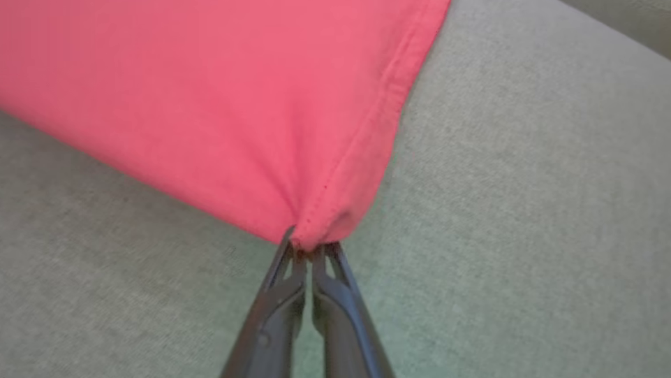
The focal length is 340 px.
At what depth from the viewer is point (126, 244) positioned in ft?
0.460

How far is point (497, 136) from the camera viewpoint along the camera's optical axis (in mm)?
201

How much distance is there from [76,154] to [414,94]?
0.174 metres

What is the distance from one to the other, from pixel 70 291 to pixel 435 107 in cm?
19.9

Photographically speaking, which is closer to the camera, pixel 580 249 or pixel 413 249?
pixel 413 249

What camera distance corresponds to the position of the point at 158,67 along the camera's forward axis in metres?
0.159

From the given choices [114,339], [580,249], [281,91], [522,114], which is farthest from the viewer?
[522,114]

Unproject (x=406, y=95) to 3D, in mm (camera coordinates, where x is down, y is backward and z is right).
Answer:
(-50, -192, 38)

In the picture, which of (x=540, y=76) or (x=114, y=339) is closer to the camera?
(x=114, y=339)

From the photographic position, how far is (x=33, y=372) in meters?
0.121

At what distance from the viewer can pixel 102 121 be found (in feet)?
0.466

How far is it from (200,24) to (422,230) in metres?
0.153

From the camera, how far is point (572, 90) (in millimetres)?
233

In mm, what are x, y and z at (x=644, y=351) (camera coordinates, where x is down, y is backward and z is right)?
(81, -175, 154)

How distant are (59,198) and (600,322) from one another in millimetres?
263

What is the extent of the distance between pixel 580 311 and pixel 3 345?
260 mm

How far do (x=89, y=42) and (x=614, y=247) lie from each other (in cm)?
28.8

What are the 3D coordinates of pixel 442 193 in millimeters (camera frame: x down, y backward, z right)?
(3, -179, 53)

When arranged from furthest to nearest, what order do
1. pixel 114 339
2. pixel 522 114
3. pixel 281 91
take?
pixel 522 114, pixel 281 91, pixel 114 339

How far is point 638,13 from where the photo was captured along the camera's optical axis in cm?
37.9

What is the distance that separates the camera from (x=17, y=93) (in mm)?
141

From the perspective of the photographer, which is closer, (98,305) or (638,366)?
(98,305)

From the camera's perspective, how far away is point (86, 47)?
0.512 ft
